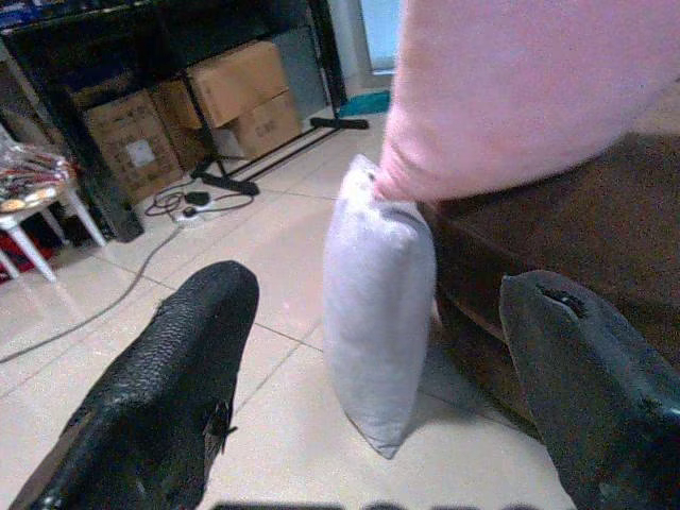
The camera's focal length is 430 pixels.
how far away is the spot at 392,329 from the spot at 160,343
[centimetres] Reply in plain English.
Measured point to point, the spot at 160,343 and the spot at 392,329 are 52.7 centimeters apart.
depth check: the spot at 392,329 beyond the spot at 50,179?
No
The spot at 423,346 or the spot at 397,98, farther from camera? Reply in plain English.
Between the spot at 423,346 and the spot at 397,98, the greater distance from the camera belongs to the spot at 423,346.
